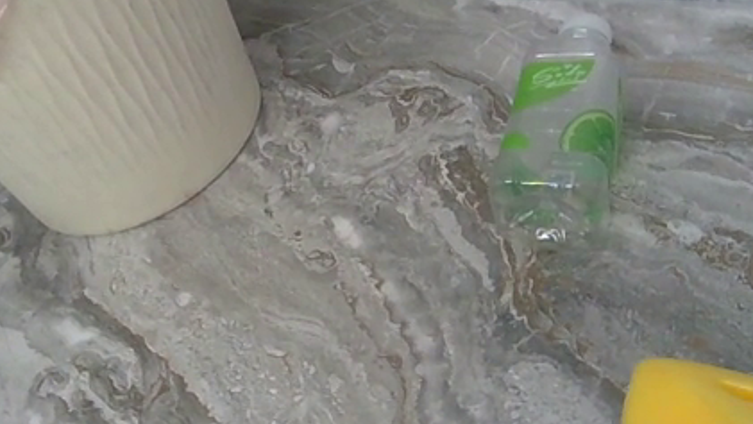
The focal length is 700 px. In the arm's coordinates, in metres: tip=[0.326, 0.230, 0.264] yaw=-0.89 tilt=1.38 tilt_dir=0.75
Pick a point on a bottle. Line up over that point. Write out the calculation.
Bottle: at (555, 161)
Where the gripper would land: below the image
Error right in the image ≈ 0.084 m
Error up in the image ≈ 0.218 m
Image right, in the arm's axes = (cos(yaw), sin(yaw)) = (cos(-0.89), sin(-0.89)) = (0.629, -0.777)
Image up, in the arm's axes = (-sin(yaw), cos(yaw)) = (0.777, 0.629)
Move = error right × image right + error up × image up = 0.084 × (0.629, -0.777) + 0.218 × (0.777, 0.629) = (0.222, 0.072) m
Goal = tip + move = (0.326, 0.230) + (0.222, 0.072) = (0.548, 0.302) m
Distance to move = √(0.222² + 0.072²) = 0.233 m
Lined up already (within 0.02 m)? 0.233 ≥ 0.02, so no
